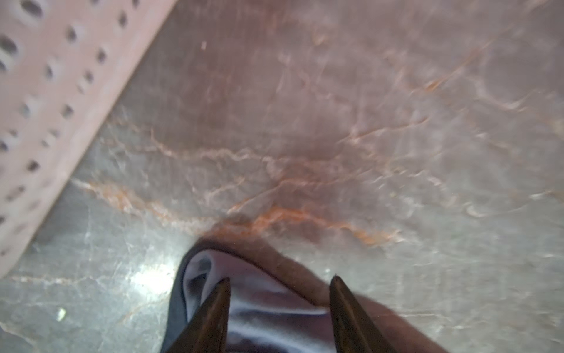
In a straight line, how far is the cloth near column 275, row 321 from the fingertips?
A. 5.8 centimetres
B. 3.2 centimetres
B
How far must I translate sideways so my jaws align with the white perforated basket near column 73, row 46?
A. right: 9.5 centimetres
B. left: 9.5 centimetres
B
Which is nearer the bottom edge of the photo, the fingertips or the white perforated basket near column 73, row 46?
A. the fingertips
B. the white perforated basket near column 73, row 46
A
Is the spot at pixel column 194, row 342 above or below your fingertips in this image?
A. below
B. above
A
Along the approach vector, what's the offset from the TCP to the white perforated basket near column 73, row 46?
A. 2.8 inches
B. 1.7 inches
B
